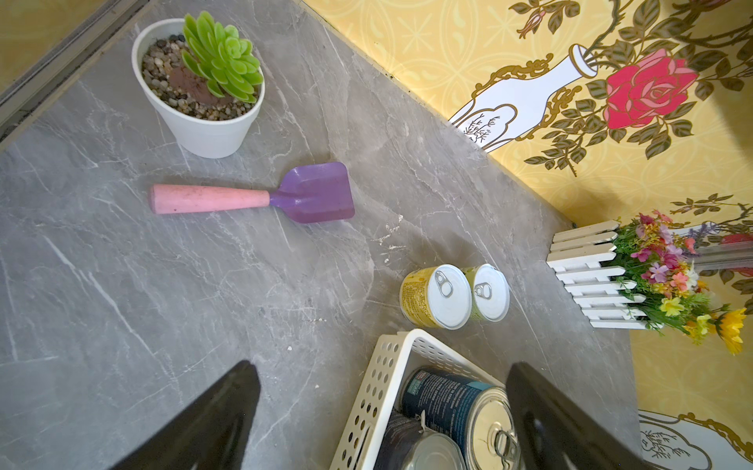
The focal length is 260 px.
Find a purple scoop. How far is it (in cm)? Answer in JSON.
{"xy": [312, 196], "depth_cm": 32.4}
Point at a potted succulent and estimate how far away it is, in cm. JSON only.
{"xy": [197, 71], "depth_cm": 19.8}
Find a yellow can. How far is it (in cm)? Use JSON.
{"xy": [435, 289], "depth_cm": 32.6}
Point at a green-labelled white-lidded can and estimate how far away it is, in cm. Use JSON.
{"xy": [490, 288], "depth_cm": 37.6}
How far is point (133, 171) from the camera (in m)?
0.251
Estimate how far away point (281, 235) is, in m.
0.306
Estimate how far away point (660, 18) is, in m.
0.331
